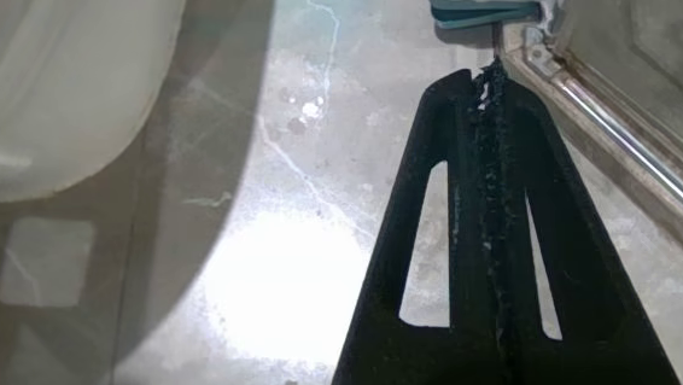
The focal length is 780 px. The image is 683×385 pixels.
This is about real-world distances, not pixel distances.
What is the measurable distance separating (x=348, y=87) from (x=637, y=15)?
287 mm

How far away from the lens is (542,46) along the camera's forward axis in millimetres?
665

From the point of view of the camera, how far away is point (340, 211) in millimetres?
709

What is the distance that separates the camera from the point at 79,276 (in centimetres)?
71.2

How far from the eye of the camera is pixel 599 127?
0.658 m

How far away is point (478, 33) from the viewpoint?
731 mm

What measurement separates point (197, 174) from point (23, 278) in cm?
17.5

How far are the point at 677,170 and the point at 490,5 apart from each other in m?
0.214

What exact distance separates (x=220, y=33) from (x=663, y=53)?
422 millimetres

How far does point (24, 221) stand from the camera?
72.9cm

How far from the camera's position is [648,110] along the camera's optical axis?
0.615 m

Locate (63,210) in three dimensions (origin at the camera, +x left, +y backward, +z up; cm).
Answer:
(24.9, -72.4, -1.4)

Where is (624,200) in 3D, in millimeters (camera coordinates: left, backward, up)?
(-255, -682, -7)

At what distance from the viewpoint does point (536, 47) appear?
67.0 centimetres

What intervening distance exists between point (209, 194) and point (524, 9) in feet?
1.081

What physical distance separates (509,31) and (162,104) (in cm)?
33.6

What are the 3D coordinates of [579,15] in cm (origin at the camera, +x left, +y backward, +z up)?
(-19.0, -59.7, 14.1)

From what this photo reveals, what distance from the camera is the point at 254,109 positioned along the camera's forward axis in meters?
0.745
